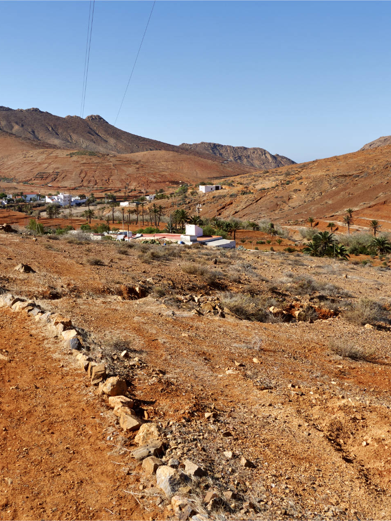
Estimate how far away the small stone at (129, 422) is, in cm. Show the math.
Edge pixels: (118, 422), (143, 422)
True size: about 26.7 cm
Size in pixels = 143 - 118 = 25 px
Focal length: about 440 px
Distance = focal length * true size / size in pixels = 440 * 26.7 / 25 = 469.9 cm
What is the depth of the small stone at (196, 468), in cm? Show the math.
Edge pixels: (183, 463), (206, 475)
True size: about 23.6 cm
Size in pixels = sqrt((206 - 183)^2 + (475 - 463)^2) = 26 px
Distance = focal length * true size / size in pixels = 440 * 23.6 / 26 = 399.4 cm
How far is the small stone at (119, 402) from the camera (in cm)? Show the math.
Edge pixels: (107, 403), (133, 401)
True size: about 32.0 cm
Size in pixels = sqrt((133 - 107)^2 + (403 - 401)^2) = 26 px
Distance = focal length * true size / size in pixels = 440 * 32.0 / 26 = 541.5 cm
